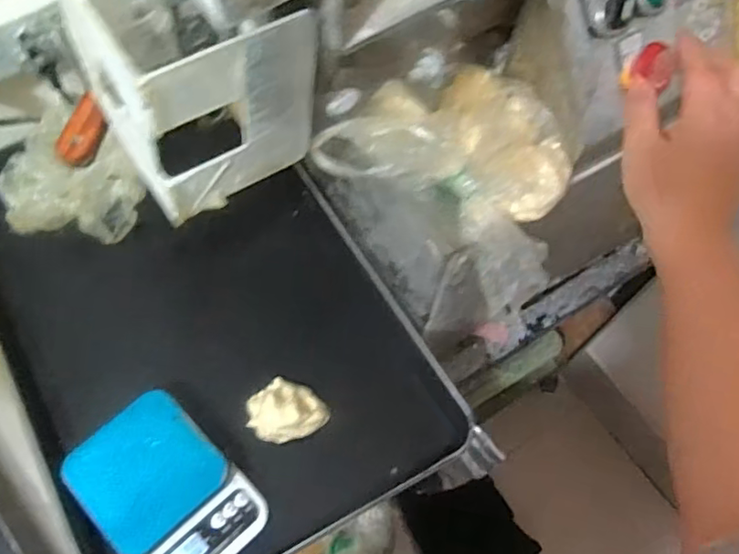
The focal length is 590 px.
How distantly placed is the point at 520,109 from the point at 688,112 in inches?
6.00

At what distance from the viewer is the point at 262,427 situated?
0.59 metres

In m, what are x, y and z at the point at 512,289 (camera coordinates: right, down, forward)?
(0.128, 0.016, 0.555)

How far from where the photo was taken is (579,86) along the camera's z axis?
0.52 meters

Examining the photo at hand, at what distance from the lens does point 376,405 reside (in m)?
0.76

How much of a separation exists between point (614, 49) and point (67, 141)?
470 mm

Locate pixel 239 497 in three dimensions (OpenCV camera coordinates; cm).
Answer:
(-13.1, 22.4, 55.8)

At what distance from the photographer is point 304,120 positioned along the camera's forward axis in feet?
1.60

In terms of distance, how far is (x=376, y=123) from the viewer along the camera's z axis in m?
0.54

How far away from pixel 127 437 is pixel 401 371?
0.35 meters

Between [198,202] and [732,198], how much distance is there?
1.237ft

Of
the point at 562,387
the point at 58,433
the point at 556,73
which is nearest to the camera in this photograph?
the point at 556,73

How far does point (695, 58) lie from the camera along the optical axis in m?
0.42

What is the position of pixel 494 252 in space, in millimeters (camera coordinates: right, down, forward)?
(107, -18, 532)

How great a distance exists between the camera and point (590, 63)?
1.720 ft

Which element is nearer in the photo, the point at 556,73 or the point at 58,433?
the point at 556,73

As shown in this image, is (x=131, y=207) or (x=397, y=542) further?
(x=397, y=542)

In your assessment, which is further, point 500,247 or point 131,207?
point 131,207

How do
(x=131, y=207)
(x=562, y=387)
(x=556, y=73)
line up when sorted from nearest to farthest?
(x=556, y=73) < (x=131, y=207) < (x=562, y=387)

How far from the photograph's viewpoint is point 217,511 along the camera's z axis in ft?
1.80

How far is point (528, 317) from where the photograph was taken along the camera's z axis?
2.766 feet

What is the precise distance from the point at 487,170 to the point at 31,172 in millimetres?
561

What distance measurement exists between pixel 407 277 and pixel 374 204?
0.270 ft
